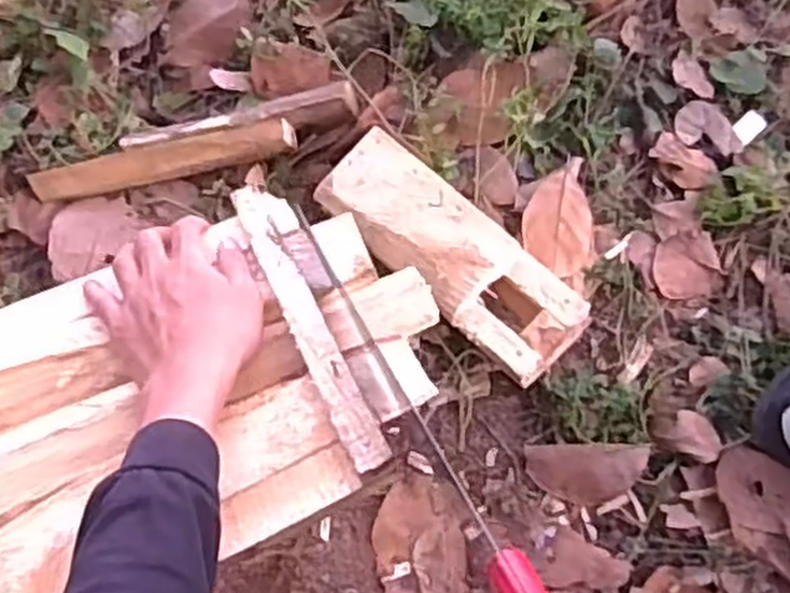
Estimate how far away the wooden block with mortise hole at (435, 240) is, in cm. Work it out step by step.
Edges: (340, 160), (563, 353)
True span ≈ 27.5 cm
Apparent span = √((563 − 340)² + (353 − 160)²) = 295 px
Focal length ≈ 840 px
Distance = focal length × true span ÷ apparent span = 840 × 27.5 ÷ 295 = 78.3 cm
